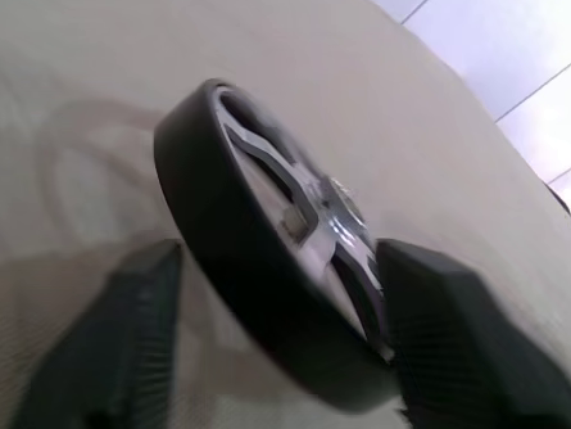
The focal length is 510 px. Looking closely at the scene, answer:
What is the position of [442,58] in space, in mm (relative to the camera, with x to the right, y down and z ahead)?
(247, -248, 824)

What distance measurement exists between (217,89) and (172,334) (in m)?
0.063

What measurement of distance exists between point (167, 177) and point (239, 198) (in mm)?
19

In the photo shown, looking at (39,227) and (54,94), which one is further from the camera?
(54,94)

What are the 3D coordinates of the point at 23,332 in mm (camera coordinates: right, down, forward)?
(-44, 20, 80)

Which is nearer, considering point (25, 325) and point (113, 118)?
point (25, 325)

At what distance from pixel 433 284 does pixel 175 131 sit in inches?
2.44

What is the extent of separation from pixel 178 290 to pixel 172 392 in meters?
0.020

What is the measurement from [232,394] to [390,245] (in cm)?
4.3

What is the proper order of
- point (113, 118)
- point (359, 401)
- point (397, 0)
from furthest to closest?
1. point (397, 0)
2. point (113, 118)
3. point (359, 401)

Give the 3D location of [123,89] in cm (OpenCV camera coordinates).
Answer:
(-4.7, -3.7, 14.3)

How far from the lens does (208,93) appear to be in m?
0.118

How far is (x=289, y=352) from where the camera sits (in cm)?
9.7

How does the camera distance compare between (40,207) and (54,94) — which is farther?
(54,94)

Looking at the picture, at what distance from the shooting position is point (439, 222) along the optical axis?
280 millimetres

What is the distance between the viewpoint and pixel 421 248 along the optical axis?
0.097 m

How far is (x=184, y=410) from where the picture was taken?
0.091 m

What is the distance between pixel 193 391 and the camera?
0.094m

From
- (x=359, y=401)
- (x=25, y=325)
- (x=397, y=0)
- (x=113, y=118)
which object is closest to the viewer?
(x=25, y=325)

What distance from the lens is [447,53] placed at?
2.688 ft

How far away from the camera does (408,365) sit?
9.1cm

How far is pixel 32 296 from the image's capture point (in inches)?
3.34
